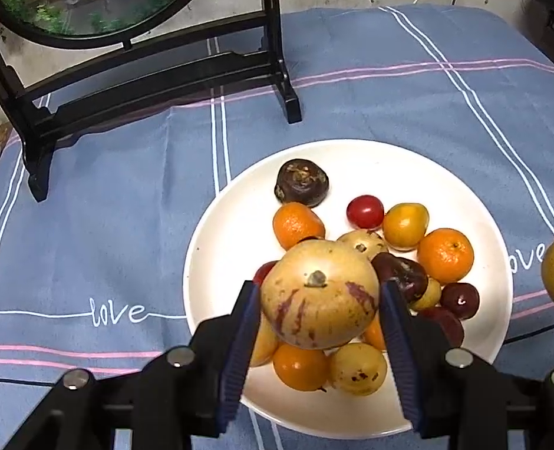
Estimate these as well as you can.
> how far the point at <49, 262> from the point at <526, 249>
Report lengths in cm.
Close to 47.3 centimetres.
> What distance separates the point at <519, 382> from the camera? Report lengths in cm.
Its depth is about 6.7 centimetres.
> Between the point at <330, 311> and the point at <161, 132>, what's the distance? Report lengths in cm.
About 37.3 centimetres.
